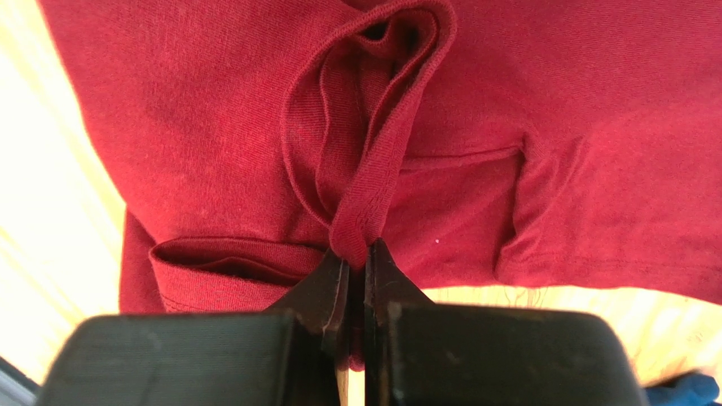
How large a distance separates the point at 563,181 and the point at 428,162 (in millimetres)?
77

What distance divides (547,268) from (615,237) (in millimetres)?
46

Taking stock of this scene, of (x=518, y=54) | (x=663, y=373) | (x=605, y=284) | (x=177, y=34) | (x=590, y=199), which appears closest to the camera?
(x=177, y=34)

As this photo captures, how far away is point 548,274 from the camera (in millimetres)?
246

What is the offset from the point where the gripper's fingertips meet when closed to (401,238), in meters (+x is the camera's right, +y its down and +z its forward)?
(0.027, 0.004, 0.062)

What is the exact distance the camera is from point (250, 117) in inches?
5.98

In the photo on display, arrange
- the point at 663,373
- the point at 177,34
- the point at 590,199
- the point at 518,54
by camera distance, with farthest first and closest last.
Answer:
the point at 663,373 → the point at 590,199 → the point at 518,54 → the point at 177,34

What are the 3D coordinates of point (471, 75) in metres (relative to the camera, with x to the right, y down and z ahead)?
(0.052, -0.056, 0.162)

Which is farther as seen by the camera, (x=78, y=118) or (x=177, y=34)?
(x=78, y=118)

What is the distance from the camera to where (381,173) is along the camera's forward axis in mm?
126

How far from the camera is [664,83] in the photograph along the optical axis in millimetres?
171

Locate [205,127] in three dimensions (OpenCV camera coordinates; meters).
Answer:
(-0.064, -0.031, 0.153)

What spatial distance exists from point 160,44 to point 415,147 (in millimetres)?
118

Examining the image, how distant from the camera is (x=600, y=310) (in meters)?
0.304

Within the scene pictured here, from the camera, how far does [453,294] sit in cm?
26.4

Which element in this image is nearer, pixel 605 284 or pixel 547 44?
pixel 547 44

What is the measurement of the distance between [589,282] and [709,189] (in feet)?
0.294

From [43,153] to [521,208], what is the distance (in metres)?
0.244

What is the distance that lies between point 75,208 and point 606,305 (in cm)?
38.1

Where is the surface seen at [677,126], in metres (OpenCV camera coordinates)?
(0.171, -0.040, 0.191)

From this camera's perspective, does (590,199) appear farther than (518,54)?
Yes

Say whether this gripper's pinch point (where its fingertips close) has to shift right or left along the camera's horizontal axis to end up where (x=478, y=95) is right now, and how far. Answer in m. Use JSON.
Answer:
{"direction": "right", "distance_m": 0.057}

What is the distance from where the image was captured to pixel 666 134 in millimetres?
195

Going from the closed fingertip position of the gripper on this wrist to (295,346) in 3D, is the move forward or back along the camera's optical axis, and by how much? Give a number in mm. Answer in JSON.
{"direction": "back", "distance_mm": 110}

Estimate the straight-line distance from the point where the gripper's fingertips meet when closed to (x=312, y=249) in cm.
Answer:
3.7

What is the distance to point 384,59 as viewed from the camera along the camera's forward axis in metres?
0.146

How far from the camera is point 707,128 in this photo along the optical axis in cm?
19.5
